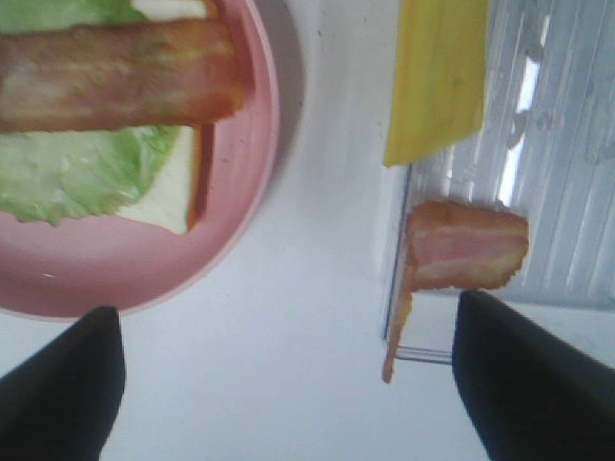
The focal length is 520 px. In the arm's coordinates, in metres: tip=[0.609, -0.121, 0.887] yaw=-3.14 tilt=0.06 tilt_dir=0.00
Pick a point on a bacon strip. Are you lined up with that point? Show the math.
Bacon strip: at (462, 246)
Where the gripper would land: (290, 155)
Gap right in the image ≈ 0.081 m
Gap up in the image ≈ -0.035 m
Image right, in the arm's axes = (cos(yaw), sin(yaw)) = (cos(-3.14), sin(-3.14)) = (-1.000, -0.002)
Image up, in the arm's axes = (-sin(yaw), cos(yaw)) = (0.002, -1.000)
Move = gap right * image right + gap up * image up = 0.081 * (-1.000, -0.002) + (-0.035) * (0.002, -1.000) = (-0.081, 0.035) m
New position = tip + move = (0.609, -0.121) + (-0.081, 0.035) = (0.528, -0.086) m
Length of the move = sqrt((-0.081)^2 + 0.035^2) = 0.088 m
Lined up (within 0.02 m)? 0.088 >= 0.02, so no
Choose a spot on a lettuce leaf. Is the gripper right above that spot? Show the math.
Lettuce leaf: at (41, 176)
Where the gripper would land: (290, 155)
Gap right in the image ≈ -0.111 m
Gap up in the image ≈ -0.005 m
Image right, in the arm's axes = (cos(yaw), sin(yaw)) = (cos(-3.14), sin(-3.14)) = (-1.000, -0.002)
Image up, in the arm's axes = (-sin(yaw), cos(yaw)) = (0.002, -1.000)
Move = gap right * image right + gap up * image up = -0.111 * (-1.000, -0.002) + (-0.005) * (0.002, -1.000) = (0.111, 0.005) m
New position = tip + move = (0.609, -0.121) + (0.111, 0.005) = (0.720, -0.116) m
Length of the move = sqrt(0.111^2 + 0.005^2) = 0.111 m
Lined up (within 0.02 m)? 0.111 >= 0.02, so no
